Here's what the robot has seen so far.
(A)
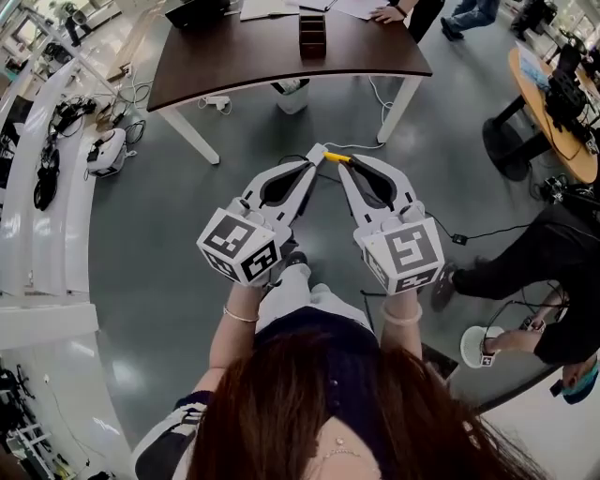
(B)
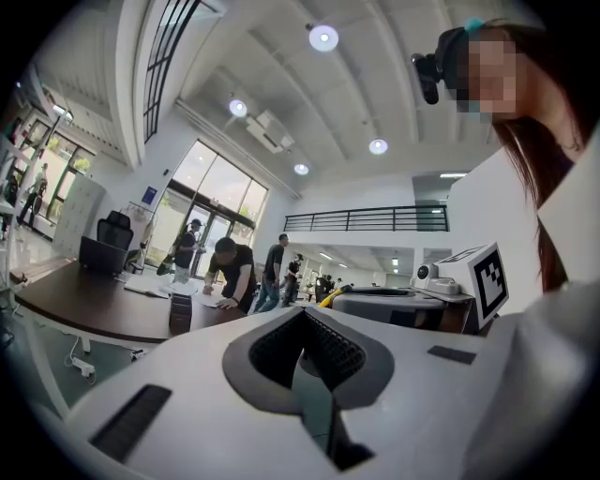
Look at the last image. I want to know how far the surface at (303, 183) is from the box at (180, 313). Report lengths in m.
About 6.91 m apart.
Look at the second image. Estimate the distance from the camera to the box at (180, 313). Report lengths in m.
Its depth is about 0.50 m.
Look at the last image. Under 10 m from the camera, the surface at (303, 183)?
Yes.
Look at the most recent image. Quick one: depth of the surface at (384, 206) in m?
The surface at (384, 206) sits about 4.09 m away.
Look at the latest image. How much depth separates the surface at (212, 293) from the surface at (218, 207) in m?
Around 3.38 m deeper.
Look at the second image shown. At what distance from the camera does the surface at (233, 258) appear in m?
About 1.11 m from the camera.
